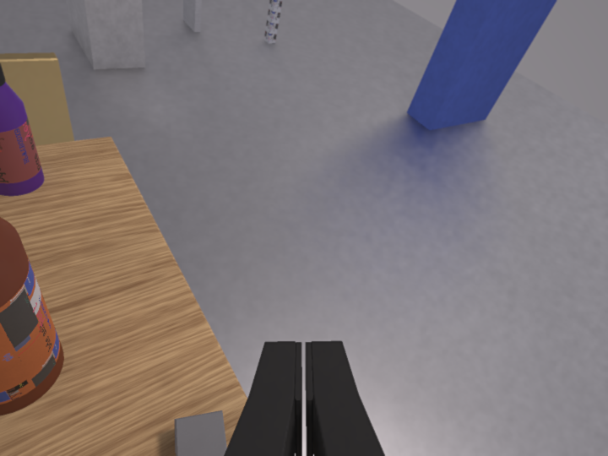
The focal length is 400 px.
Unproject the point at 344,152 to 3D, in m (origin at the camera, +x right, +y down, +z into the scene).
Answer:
(0.233, -0.431, 2.274)

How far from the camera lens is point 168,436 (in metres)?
0.255

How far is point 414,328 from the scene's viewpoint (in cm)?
150.0

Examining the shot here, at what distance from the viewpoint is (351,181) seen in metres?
2.089

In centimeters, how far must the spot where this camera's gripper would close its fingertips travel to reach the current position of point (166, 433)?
17.9

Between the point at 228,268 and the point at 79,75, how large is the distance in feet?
5.135

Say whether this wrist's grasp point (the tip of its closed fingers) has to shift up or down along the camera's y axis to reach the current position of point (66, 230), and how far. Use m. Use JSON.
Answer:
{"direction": "up", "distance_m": 0.042}

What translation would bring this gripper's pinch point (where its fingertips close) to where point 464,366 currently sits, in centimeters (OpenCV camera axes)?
(57.4, 45.4, 130.4)

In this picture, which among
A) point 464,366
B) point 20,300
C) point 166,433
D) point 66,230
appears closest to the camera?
point 20,300

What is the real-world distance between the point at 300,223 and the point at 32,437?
5.072 ft

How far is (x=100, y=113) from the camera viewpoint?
2.015 m

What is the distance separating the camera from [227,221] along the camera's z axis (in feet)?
5.505

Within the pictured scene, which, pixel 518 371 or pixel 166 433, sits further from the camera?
pixel 518 371

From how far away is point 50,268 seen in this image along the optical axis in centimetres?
32.0

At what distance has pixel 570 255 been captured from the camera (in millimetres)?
2057

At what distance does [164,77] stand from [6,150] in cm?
233.1

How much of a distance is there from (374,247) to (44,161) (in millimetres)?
1491

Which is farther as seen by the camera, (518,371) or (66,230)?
(518,371)

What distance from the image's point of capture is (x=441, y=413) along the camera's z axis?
1.285m

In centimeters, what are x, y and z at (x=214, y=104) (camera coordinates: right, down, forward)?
(-52.4, -72.1, 232.6)

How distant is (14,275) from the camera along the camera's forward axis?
0.192 m

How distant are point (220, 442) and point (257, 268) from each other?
1.302m

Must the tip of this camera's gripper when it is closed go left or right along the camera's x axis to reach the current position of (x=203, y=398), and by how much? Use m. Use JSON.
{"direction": "left", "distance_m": 0.069}

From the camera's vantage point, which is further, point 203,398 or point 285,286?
point 285,286

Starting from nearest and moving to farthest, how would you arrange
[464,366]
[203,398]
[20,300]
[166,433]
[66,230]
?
[20,300] < [166,433] < [203,398] < [66,230] < [464,366]

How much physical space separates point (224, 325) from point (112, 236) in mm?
1032

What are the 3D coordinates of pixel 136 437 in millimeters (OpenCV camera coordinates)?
(-105, 132, 250)
